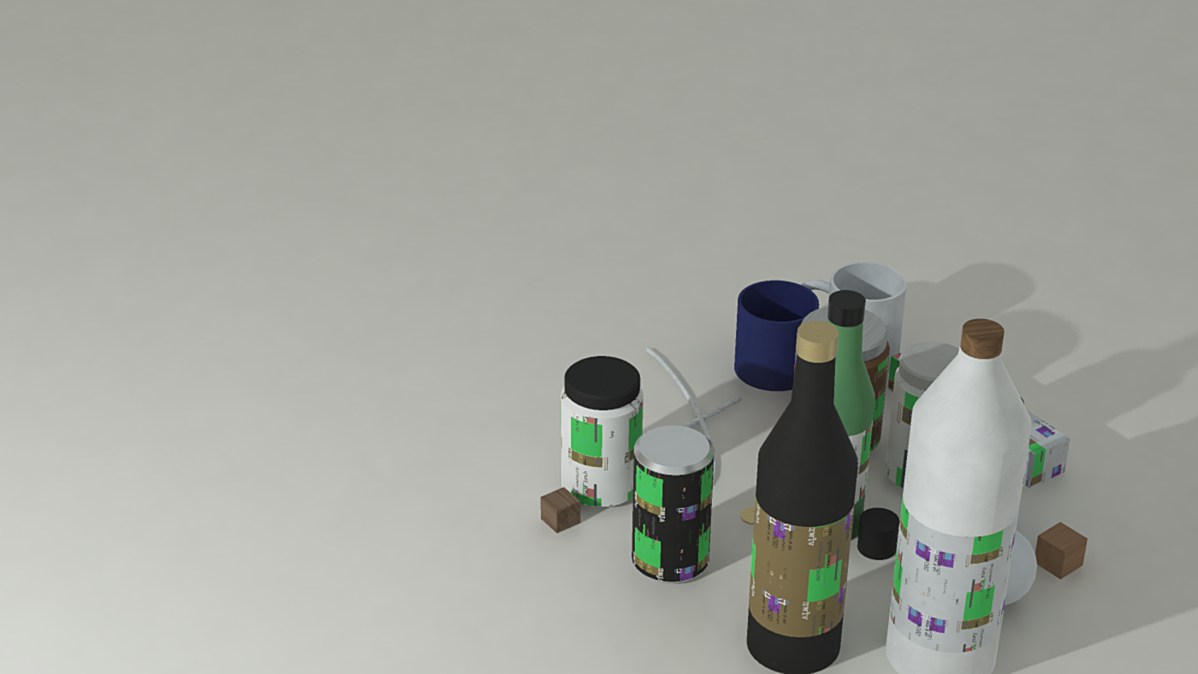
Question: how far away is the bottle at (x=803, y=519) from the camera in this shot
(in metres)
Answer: The distance from the camera to the bottle at (x=803, y=519) comes out to 1.53 m.

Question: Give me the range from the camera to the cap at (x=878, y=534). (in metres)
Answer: Seen from the camera, the cap at (x=878, y=534) lies at a depth of 1.72 m.

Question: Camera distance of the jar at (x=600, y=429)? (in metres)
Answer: In camera coordinates, the jar at (x=600, y=429) has a depth of 1.74 m.

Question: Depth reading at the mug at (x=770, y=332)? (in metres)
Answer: In camera coordinates, the mug at (x=770, y=332) has a depth of 1.91 m.

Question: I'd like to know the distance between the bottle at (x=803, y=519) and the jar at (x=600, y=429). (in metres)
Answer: The actual distance between the bottle at (x=803, y=519) and the jar at (x=600, y=429) is close to 0.27 m.

